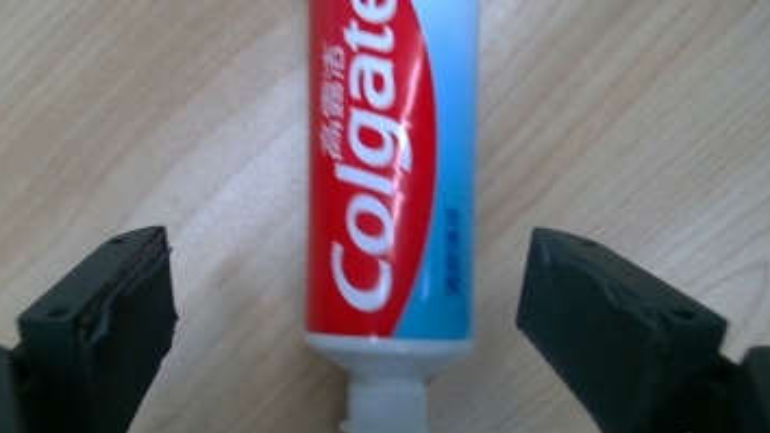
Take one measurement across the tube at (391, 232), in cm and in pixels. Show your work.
Real size ≈ 3.5 cm
Edges: (309, 231), (472, 233)
Size in the image = sqrt((472 - 309)^2 + (233 - 231)^2) = 163 px
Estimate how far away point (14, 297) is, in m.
0.130
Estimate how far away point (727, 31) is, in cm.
13.0
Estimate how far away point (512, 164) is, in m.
0.130
